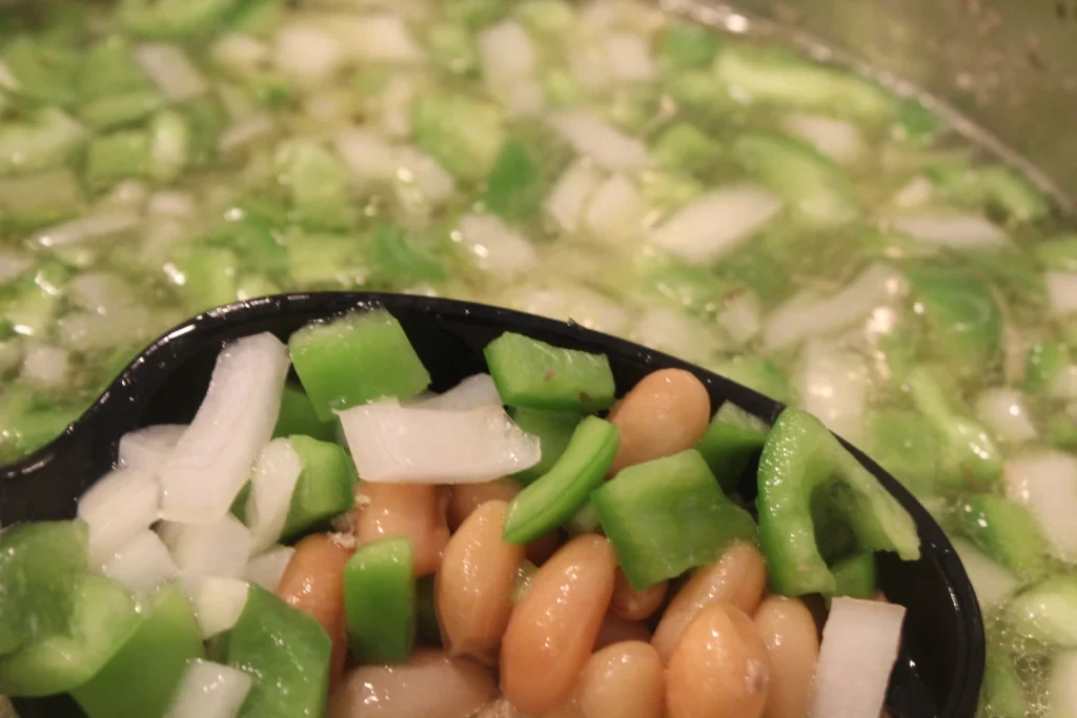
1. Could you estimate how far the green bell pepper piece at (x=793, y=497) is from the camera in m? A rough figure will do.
0.13
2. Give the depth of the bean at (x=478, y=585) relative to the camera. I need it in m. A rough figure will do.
0.12
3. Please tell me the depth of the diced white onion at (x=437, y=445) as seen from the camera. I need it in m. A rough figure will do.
0.13
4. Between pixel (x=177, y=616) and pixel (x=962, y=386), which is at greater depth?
pixel (x=962, y=386)
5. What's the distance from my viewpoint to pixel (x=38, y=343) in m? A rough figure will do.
0.16
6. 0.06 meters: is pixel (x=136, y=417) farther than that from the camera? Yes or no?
yes
